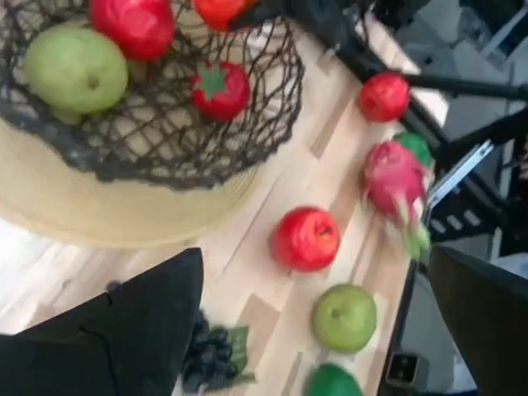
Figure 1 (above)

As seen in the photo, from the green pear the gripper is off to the right.
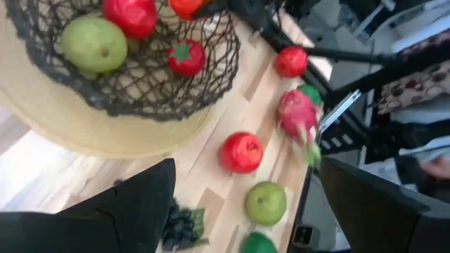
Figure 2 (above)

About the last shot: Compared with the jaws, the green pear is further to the left in the image.
